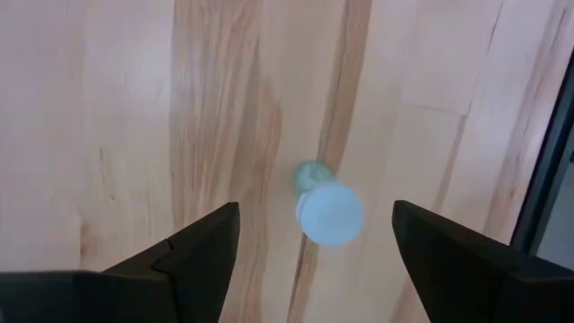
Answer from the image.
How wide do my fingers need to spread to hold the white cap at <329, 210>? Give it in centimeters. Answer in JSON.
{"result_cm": 2.7}
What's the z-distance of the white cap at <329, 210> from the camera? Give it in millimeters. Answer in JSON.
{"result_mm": 121}
